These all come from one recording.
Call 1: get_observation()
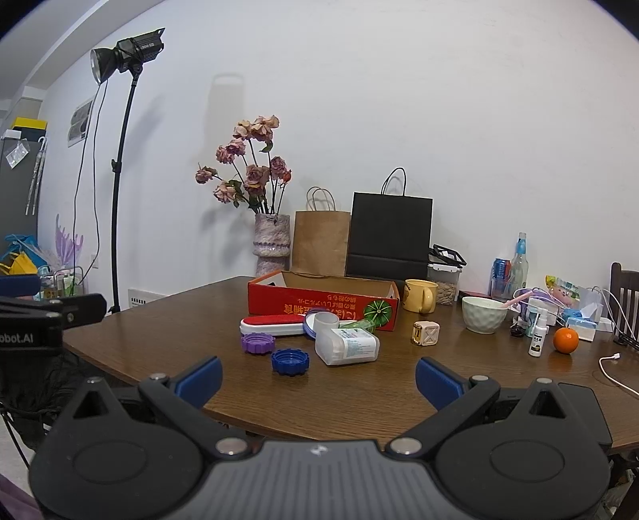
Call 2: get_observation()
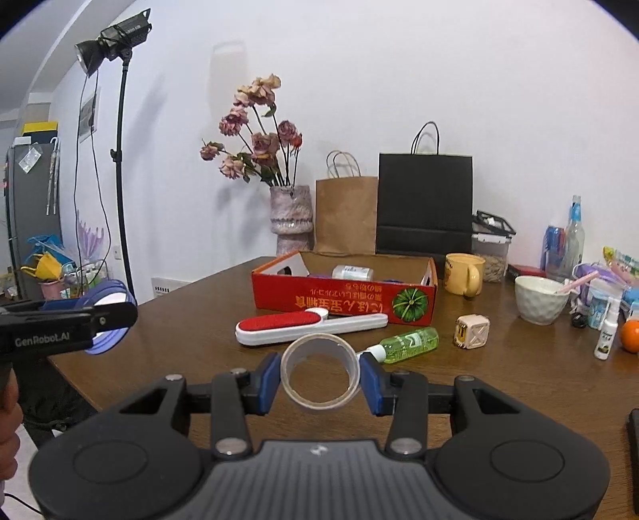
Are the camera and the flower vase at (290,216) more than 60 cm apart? Yes
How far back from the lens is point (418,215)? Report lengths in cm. 72.7 cm
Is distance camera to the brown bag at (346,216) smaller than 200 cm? Yes
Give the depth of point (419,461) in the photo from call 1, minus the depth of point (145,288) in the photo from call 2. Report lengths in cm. -142.3 cm
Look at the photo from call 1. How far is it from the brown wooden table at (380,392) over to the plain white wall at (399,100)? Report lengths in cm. 99.5 cm
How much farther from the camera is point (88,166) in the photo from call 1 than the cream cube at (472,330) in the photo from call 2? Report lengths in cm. 101.5 cm
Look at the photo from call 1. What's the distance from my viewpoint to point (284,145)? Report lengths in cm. 104.4 cm
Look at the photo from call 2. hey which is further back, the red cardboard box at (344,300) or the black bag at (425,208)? The black bag
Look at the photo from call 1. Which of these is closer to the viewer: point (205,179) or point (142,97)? Point (205,179)
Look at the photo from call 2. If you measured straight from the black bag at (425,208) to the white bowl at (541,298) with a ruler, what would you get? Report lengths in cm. 39.0 cm
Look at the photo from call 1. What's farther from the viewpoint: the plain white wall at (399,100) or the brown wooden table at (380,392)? The plain white wall
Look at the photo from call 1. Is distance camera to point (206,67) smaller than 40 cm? No
